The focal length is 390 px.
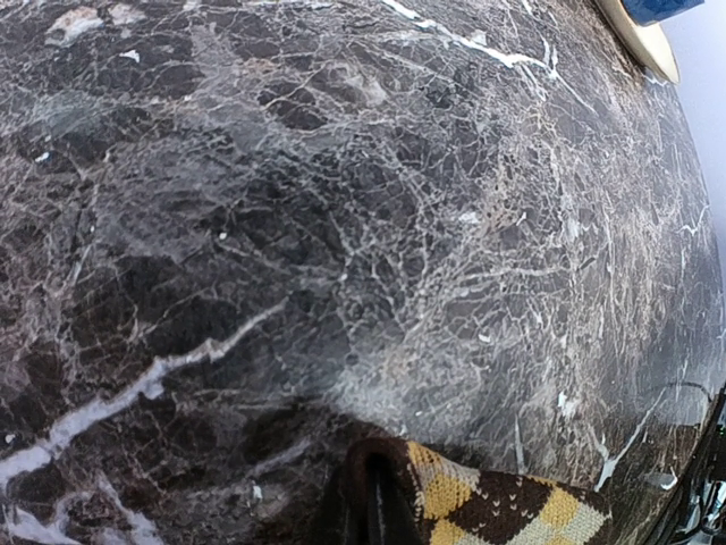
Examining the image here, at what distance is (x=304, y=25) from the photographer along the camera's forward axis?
10.5 centimetres

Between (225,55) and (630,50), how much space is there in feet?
1.212

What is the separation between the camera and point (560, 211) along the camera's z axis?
0.505 feet

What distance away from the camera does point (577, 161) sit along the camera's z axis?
0.169m

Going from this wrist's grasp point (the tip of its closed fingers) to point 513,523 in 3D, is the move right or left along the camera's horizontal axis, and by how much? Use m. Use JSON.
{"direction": "right", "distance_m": 0.042}

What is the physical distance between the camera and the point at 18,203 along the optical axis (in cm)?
6.6

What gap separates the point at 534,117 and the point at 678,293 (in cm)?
21.3

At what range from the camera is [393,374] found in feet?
0.347

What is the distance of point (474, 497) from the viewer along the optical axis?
86mm

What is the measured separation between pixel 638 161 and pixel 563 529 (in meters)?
0.246

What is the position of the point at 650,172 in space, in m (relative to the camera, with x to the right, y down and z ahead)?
(0.226, -0.077, 0.229)

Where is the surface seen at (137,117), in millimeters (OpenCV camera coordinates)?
(-53, -38, 81)

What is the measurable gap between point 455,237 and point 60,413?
121mm

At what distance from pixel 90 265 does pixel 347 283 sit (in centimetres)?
6.4

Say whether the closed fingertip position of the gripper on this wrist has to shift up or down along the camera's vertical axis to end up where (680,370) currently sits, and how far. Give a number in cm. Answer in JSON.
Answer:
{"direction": "down", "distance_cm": 2.4}

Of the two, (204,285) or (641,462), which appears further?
(641,462)

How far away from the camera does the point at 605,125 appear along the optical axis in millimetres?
196

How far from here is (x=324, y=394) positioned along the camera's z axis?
0.096 meters

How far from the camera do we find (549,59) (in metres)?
0.174

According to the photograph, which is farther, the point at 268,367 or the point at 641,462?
the point at 641,462

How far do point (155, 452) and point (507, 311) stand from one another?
4.61 inches

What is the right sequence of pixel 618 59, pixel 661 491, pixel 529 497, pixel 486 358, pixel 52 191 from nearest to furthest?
pixel 52 191 → pixel 529 497 → pixel 486 358 → pixel 661 491 → pixel 618 59

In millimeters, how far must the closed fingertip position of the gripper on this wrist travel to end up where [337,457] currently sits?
9

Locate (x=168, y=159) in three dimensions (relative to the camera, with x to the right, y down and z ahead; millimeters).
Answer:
(-44, -27, 84)

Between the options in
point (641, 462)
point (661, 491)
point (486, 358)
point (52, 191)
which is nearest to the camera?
point (52, 191)

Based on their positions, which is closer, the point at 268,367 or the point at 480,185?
the point at 268,367

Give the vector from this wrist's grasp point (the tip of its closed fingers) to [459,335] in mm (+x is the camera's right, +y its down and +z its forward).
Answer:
(31, -35, 26)
